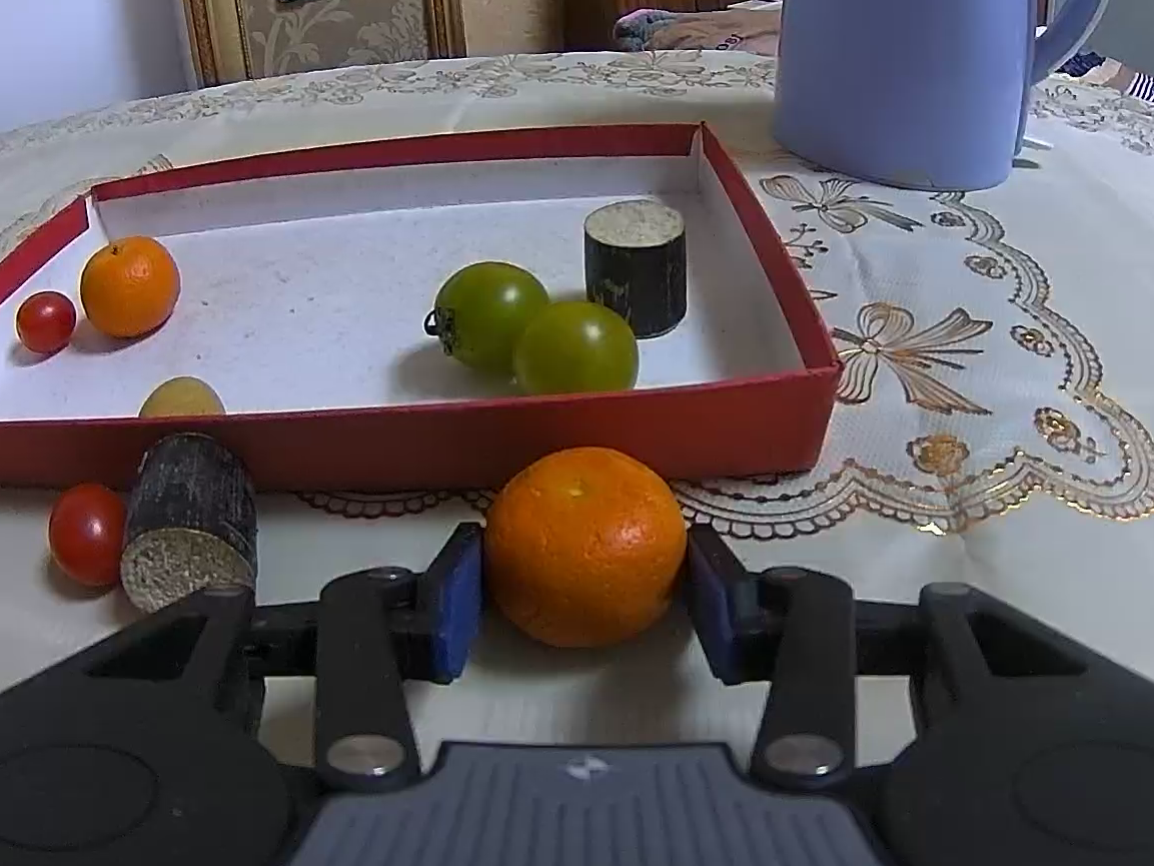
Reading this image like a line of English text, which would you reach first, the orange located at [586, 536] or the blue kettle?
the orange
If paper is unrolled rightward across the image from beyond both, which of the blue kettle or the orange located at [586, 536] vanishes under it first?
the orange
In a depth map from this camera where larger values mean farther, would the blue kettle have a larger value than the green tomato located at [574, 345]?
yes
If a point cloud filter discards everything nearer than a cutoff distance, which of the orange located at [586, 536] or the blue kettle could survive while the other is cut?
the blue kettle
Going from the top of the image toward the bottom, which do you get to later: the blue kettle or the orange located at [586, 536]?
the orange
When handing tools across in bottom-to-top image order, which of the blue kettle or the green tomato located at [574, 345] passes over last?
the blue kettle
